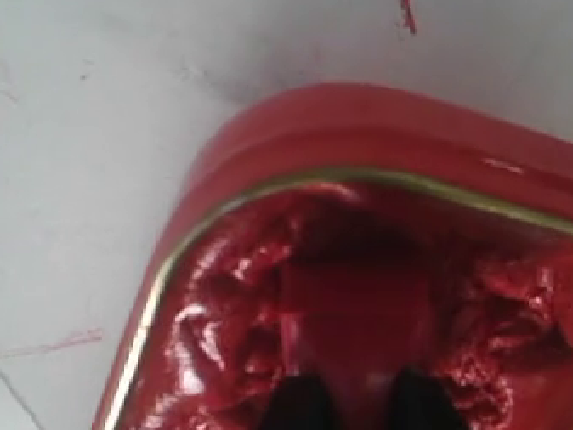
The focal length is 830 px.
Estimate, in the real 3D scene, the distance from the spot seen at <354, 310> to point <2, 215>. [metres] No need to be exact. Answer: 0.08
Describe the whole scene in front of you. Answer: A red container with a gold-coloured rim sits on a whitish surface that has a few red marks and smudges. Its inside is shiny, lumpy and deep red. Two dark, blurry gripper tips show at the bottom edge, with a red block-like shape just beyond them.
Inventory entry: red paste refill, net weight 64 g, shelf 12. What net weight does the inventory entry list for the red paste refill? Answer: 64 g
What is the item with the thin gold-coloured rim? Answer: It looks like a red container with rounded corners, such as a tin.
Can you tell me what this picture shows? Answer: It shows a close-up of a red, round-cornered container with a glossy, uneven red inside, on a pale surface.
